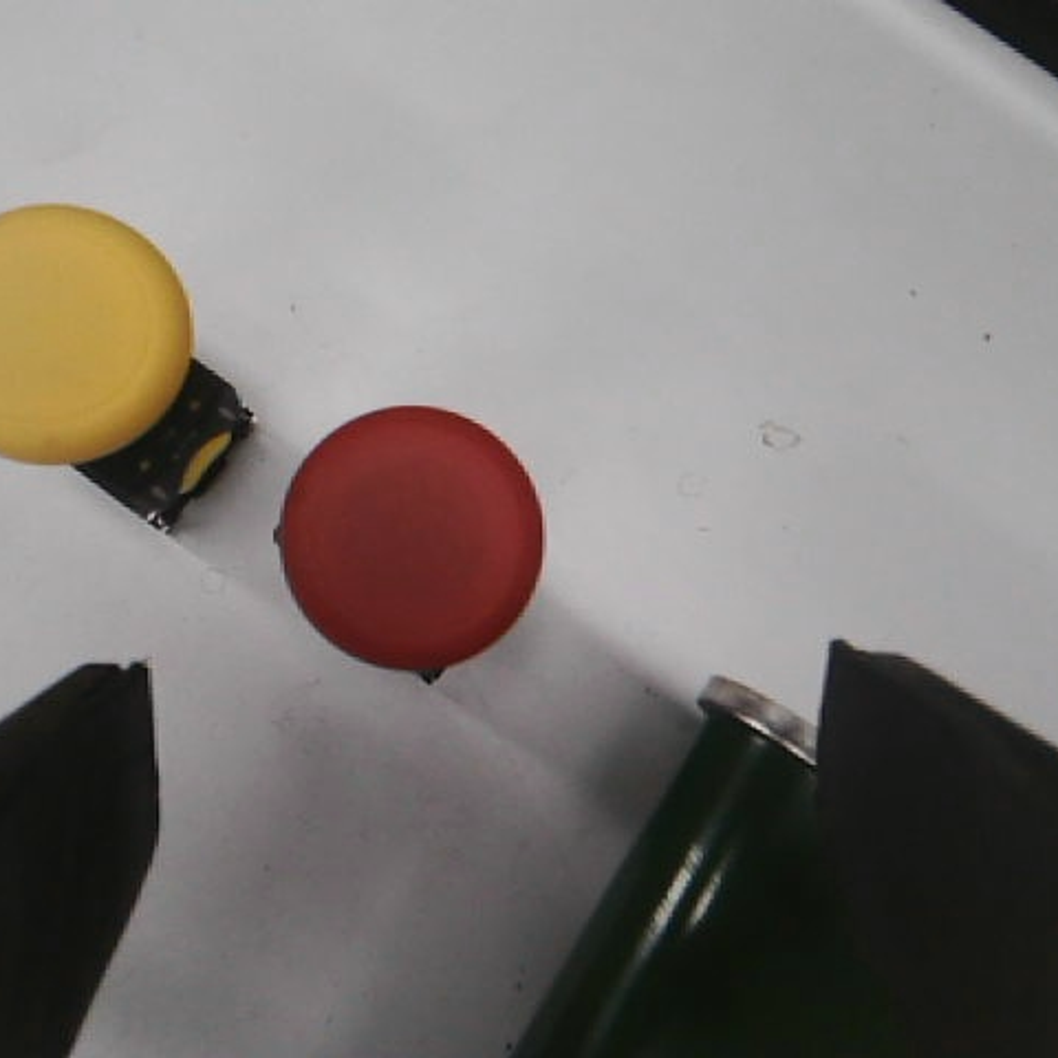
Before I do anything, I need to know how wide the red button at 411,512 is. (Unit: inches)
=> Approximately 1.5 in.
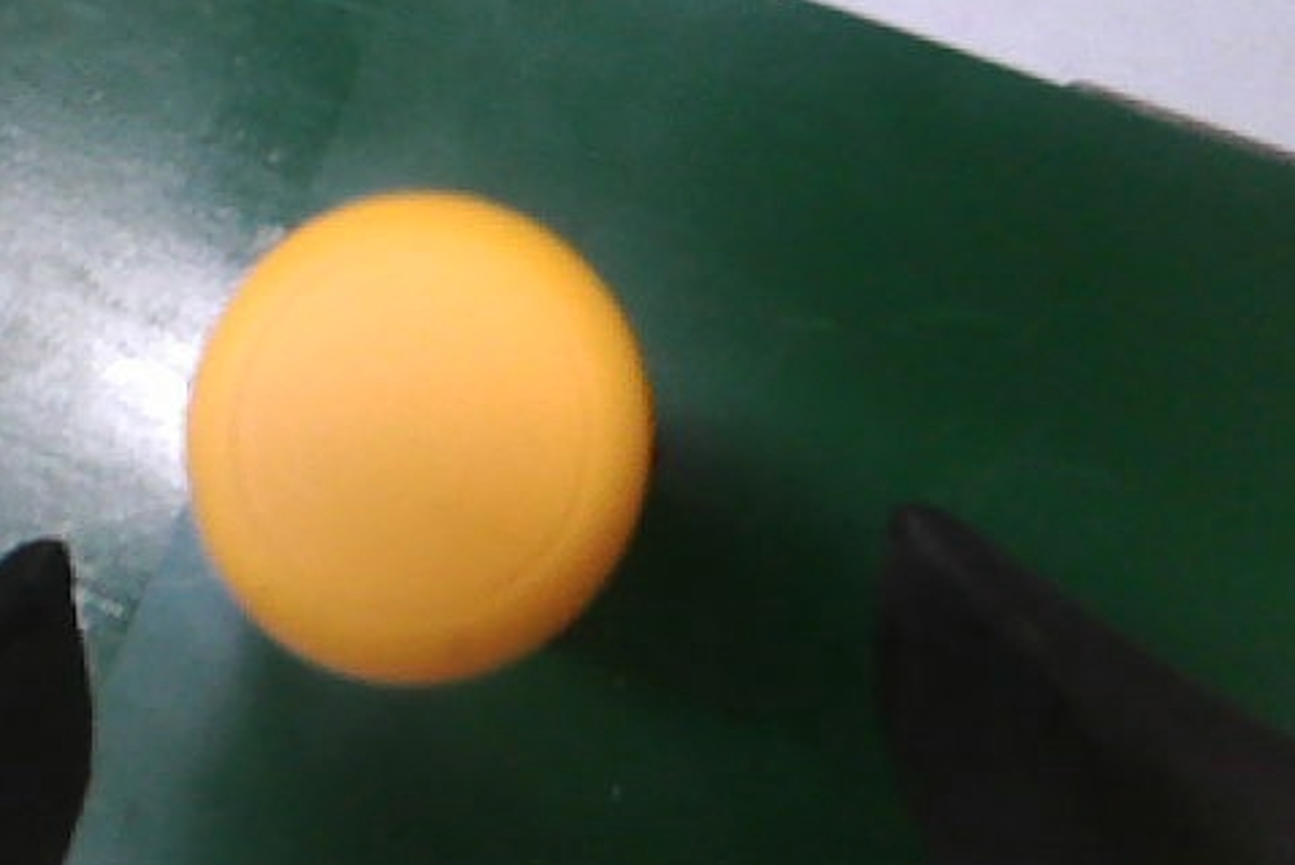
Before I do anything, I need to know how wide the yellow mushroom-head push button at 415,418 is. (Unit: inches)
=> Approximately 1.4 in.
